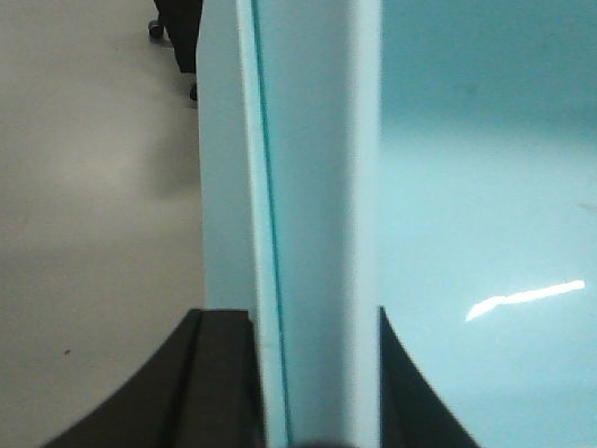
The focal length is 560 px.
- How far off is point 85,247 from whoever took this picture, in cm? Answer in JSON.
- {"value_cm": 138.4}
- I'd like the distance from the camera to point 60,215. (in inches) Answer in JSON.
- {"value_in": 54.7}
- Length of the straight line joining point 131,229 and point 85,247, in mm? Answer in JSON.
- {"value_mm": 124}
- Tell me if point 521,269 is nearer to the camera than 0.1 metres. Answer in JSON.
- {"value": false}
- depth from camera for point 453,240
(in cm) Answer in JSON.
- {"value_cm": 24.1}
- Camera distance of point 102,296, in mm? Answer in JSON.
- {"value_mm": 1322}
